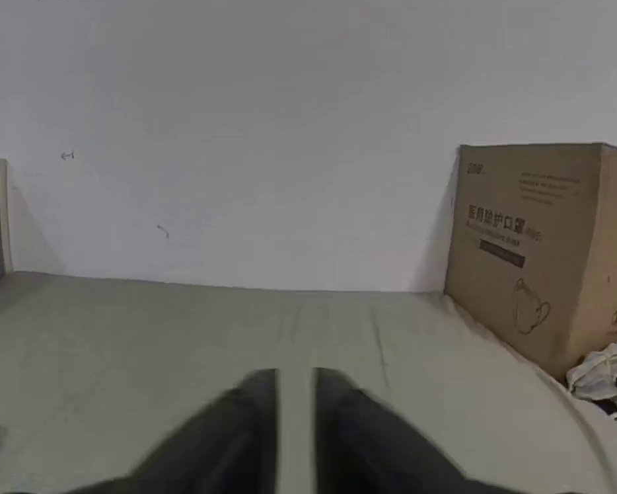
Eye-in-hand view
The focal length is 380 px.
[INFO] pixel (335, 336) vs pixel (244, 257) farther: pixel (244, 257)
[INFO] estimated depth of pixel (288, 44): 99.7 centimeters
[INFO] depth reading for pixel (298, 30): 98.8 centimeters
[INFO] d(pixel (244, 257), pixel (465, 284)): 68.9 centimeters
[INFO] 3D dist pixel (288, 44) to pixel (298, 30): 5.6 centimeters
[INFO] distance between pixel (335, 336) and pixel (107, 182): 81.3 centimeters
